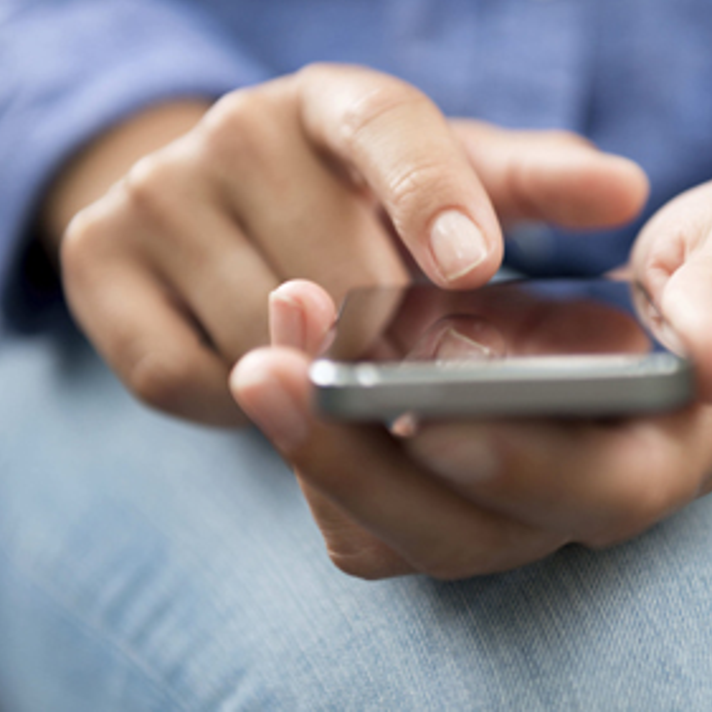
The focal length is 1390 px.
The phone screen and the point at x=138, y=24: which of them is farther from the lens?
The point at x=138, y=24
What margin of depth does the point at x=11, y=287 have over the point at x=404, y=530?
About 0.099 m
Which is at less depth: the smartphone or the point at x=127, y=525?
The smartphone
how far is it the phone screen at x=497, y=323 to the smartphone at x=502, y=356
About 0.023 m
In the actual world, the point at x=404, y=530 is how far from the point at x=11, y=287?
About 0.140 m
